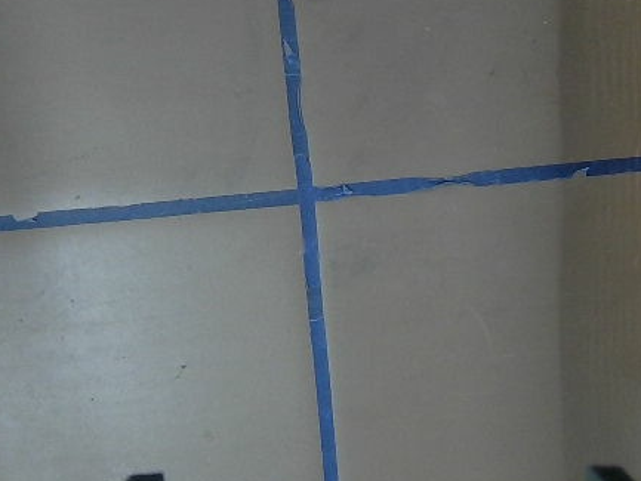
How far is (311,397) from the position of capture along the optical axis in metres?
0.47

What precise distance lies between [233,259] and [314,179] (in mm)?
75

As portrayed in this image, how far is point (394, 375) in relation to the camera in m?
0.47

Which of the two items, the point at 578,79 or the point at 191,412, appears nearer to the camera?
the point at 578,79

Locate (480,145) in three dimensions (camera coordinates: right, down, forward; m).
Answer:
(0.101, -0.060, 0.433)

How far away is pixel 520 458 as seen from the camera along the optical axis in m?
0.48

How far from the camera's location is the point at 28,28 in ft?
1.37

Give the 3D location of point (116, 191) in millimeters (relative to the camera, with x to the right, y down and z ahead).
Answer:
(-131, -31, 439)

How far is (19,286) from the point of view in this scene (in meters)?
0.45

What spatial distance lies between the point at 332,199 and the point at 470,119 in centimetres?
10.0

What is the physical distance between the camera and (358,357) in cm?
46.2

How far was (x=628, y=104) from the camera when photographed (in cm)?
42.7

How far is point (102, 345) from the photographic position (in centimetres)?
46.0

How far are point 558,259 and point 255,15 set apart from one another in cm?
24.9

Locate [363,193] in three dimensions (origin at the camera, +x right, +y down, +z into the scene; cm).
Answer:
(2.8, -3.0, 43.9)

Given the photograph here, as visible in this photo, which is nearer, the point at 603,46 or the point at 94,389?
the point at 603,46

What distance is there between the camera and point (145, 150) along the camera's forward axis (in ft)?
1.42

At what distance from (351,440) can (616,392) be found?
18.4cm

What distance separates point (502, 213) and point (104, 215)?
0.26 metres

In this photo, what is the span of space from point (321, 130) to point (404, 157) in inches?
2.18
